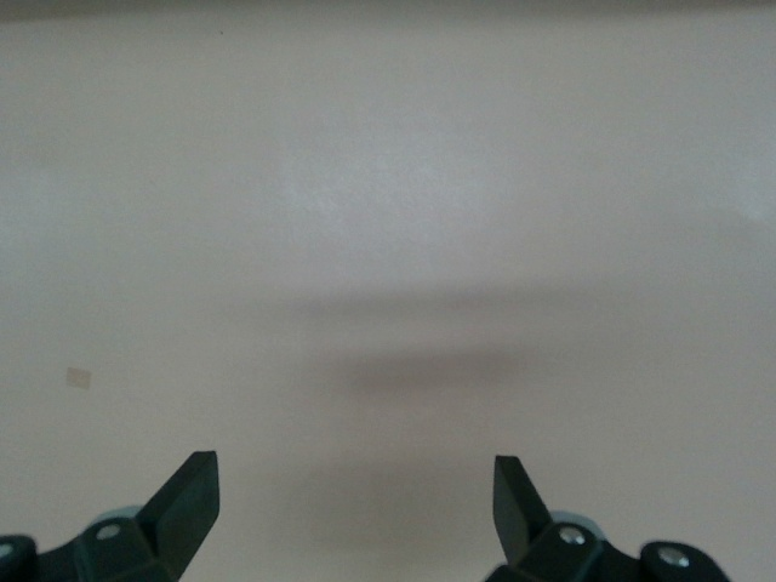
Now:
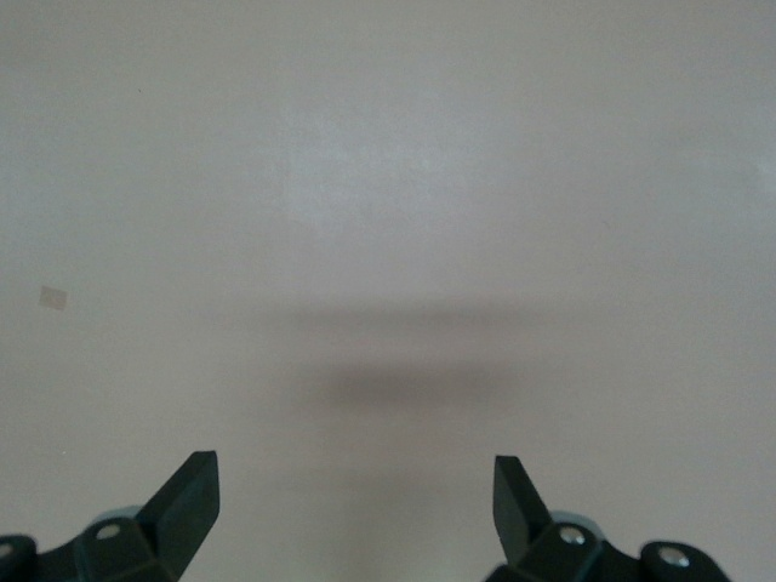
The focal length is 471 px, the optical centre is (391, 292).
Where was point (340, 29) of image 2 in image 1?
[337, 113]
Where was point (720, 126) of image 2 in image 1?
[713, 183]
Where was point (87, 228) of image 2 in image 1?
[108, 312]
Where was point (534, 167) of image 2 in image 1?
[531, 233]
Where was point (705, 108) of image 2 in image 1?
[697, 167]
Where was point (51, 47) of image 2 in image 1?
[70, 148]
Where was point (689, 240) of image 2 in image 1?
[689, 295]
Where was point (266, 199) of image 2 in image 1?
[274, 277]
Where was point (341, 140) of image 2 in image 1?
[343, 217]
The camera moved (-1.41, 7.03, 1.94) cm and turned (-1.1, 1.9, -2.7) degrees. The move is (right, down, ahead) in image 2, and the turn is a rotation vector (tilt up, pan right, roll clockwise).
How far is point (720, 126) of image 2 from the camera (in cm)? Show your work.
Match in image 1: (713, 183)
Lens distortion: small
Corrected for the turn = (713, 183) rotated by (1.1, -1.9, 2.7) degrees = (697, 191)
Parallax in y = 191 − 126 = 65 px
Pixels from centre = 191 − 292 = -101 px
Depth = (focal length × move down − pixels from centre × move ahead) / parallax = (471 × 7.03 − (-101) × 1.94) / 65 = (3311.13 − (-195.94)) / 65 = 3507.07 / 65 = 54.0 cm
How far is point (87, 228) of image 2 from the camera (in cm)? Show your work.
Match in image 1: (108, 312)
Lens distortion: small
Corrected for the turn = (108, 312) rotated by (1.1, -1.9, 2.7) degrees = (86, 289)
Parallax in y = 289 − 228 = 61 px
Pixels from centre = 289 − 292 = -3 px
Depth = (focal length × move down − pixels from centre × move ahead) / parallax = (471 × 7.03 − (-3) × 1.94) / 61 = (3311.13 − (-5.82)) / 61 = 3316.95 / 61 = 54.4 cm
